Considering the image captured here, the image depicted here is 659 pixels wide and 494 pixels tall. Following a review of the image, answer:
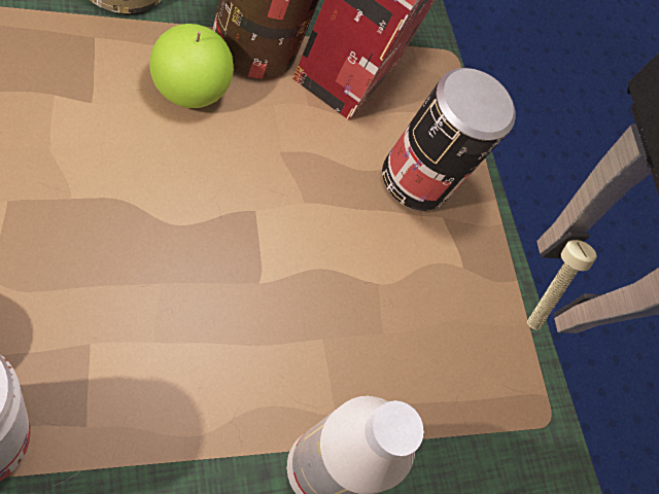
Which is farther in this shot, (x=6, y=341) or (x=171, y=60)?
(x=171, y=60)

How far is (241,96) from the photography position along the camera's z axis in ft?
2.085

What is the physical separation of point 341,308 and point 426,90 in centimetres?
25.4

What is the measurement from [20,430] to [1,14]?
36.6 centimetres

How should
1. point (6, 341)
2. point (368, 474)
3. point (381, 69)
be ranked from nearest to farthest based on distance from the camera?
1. point (368, 474)
2. point (6, 341)
3. point (381, 69)

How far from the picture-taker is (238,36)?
60.3 cm

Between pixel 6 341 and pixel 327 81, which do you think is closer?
pixel 6 341

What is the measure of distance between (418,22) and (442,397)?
32.2 centimetres

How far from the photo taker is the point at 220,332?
53.7cm

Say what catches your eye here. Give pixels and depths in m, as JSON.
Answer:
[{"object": "can", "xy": [448, 138], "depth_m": 0.547}, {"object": "bolt", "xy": [574, 262], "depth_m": 0.352}, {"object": "bottle", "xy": [356, 449], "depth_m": 0.413}]

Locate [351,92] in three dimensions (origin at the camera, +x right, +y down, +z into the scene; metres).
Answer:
(0.019, -0.135, 0.631)

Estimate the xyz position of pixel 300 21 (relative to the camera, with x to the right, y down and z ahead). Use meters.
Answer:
(-0.024, -0.184, 0.590)

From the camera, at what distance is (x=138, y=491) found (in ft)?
1.555

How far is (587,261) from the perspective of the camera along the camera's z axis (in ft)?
1.148

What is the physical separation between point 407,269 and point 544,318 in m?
0.234

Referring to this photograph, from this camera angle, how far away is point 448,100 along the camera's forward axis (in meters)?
0.539

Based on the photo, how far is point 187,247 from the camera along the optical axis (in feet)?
1.833

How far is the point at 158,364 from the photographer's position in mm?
513
